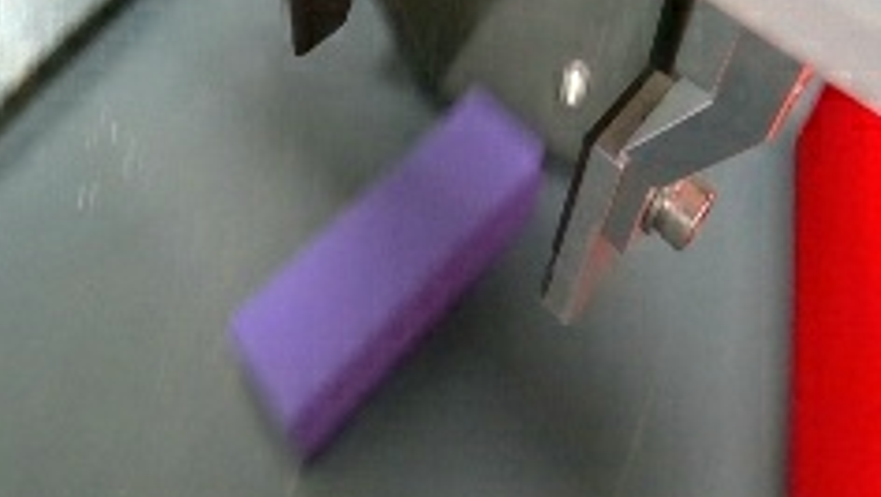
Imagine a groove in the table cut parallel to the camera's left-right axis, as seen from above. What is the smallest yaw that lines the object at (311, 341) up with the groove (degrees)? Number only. 44
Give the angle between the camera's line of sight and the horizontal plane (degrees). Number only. 53
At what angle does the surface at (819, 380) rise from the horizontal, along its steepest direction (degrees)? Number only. 89
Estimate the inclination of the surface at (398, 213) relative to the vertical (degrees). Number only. 90
